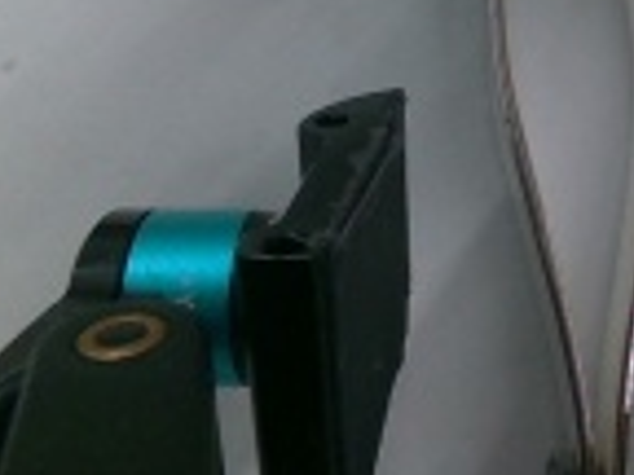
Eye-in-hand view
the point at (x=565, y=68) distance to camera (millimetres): 116
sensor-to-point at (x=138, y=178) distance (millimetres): 122
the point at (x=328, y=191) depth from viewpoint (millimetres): 76
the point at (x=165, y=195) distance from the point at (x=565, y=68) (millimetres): 51
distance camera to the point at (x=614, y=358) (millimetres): 109
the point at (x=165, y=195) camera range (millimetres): 121
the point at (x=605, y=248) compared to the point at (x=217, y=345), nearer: point at (x=217, y=345)
